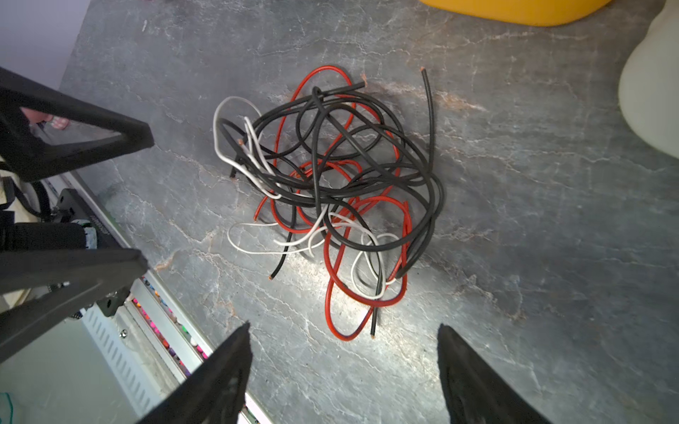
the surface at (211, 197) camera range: 0.26 meters
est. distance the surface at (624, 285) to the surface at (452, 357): 0.14 meters
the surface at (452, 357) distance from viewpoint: 0.08 meters
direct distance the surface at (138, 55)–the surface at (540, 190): 0.48 meters
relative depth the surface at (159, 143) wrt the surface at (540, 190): 0.14 meters
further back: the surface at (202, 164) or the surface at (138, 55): the surface at (138, 55)
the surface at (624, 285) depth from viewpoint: 0.14 meters
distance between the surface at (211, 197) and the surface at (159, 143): 0.11 meters
